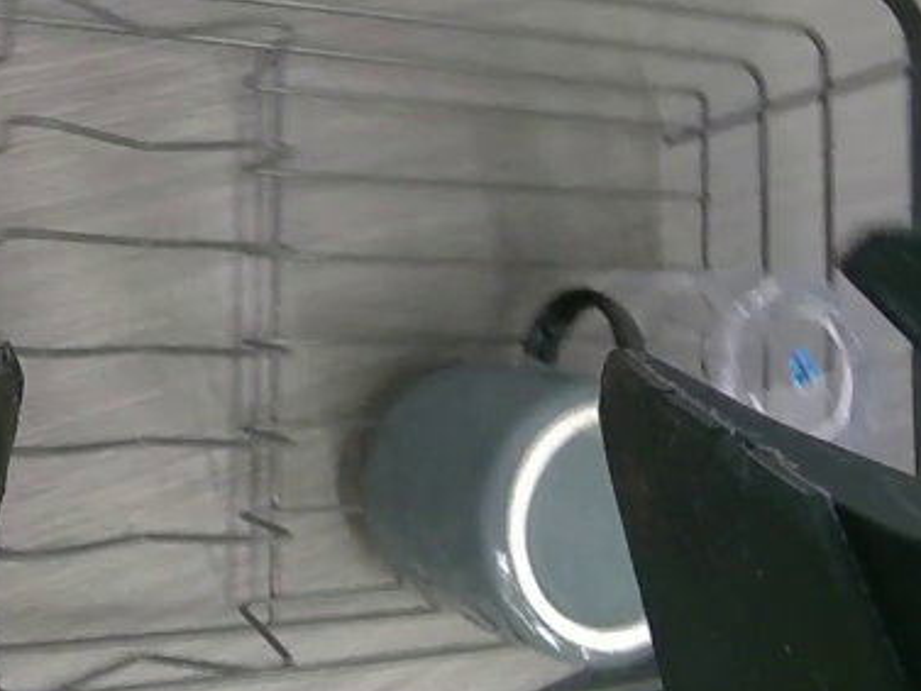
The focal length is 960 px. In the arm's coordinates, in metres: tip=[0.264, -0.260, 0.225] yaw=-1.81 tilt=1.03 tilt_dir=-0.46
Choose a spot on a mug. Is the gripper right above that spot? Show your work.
Mug: pixel (489, 501)
Spot straight below the gripper: (124, 370)
Offset right in the image ≈ 0.086 m
Offset up in the image ≈ -0.037 m
Image right, in the arm's axes = (cos(yaw), sin(yaw)) = (cos(-1.81), sin(-1.81)) = (-0.237, -0.972)
Image up, in the arm's axes = (-sin(yaw), cos(yaw)) = (0.972, -0.237)
Move = offset right × image right + offset up × image up = 0.086 × (-0.237, -0.972) + (-0.037) × (0.972, -0.237) = (-0.056, -0.075) m
Goal = tip + move = (0.264, -0.260) + (-0.056, -0.075) = (0.208, -0.335) m
Distance to move = √((-0.056)² + (-0.075)²) = 0.094 m
Lined up (within 0.02 m)? 0.094 ≥ 0.02, so no
